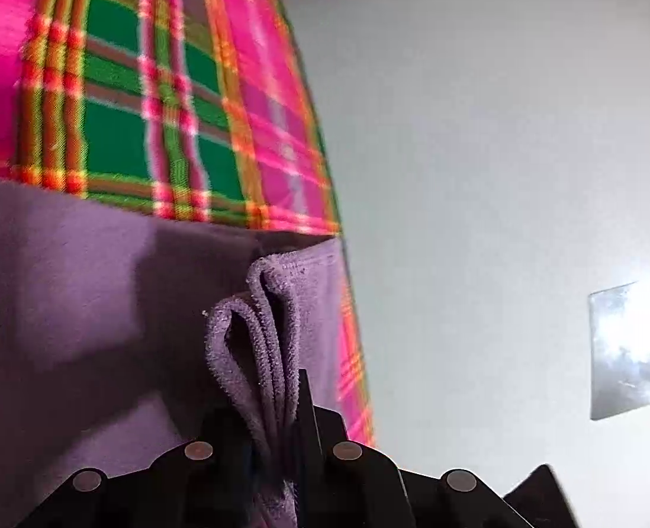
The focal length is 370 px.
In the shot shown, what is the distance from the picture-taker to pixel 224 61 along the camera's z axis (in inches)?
9.36

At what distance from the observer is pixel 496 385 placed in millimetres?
931

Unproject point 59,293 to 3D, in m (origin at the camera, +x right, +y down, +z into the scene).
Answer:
(-0.077, 0.008, 0.086)

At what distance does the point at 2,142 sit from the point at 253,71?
0.237m

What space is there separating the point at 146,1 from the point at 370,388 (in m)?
1.078

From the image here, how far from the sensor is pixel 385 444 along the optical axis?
3.469 feet

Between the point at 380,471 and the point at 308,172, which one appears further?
the point at 308,172

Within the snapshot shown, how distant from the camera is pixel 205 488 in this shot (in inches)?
2.65

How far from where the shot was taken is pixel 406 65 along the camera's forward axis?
939 millimetres

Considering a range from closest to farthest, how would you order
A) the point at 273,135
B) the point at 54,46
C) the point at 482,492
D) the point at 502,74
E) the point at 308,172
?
the point at 482,492
the point at 54,46
the point at 273,135
the point at 308,172
the point at 502,74

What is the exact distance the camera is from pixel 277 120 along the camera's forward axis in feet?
0.996

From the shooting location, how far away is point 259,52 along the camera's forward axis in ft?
0.990

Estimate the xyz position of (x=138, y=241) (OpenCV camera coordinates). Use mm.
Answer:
(-66, -9, 119)

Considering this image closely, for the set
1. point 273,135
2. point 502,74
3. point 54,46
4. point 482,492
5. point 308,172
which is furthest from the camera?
point 502,74

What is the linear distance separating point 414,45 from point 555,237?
26.35 inches

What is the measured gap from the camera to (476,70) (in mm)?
872

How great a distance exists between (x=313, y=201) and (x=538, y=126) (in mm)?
846

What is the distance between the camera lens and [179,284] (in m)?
0.136

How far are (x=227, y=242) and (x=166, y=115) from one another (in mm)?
78

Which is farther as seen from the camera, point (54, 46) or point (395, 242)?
point (395, 242)

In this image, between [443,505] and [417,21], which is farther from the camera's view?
[417,21]

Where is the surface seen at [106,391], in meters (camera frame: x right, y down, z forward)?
(-0.070, 0.041, 0.097)

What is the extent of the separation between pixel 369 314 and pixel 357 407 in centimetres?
71.5
